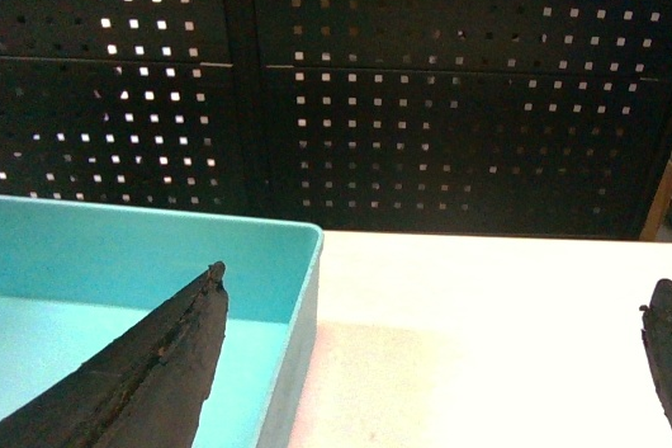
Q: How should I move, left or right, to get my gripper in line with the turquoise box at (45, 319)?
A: Left.
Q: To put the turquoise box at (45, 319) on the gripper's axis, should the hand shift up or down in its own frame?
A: Down.
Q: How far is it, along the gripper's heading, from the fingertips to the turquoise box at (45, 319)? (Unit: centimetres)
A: 21.5 cm.
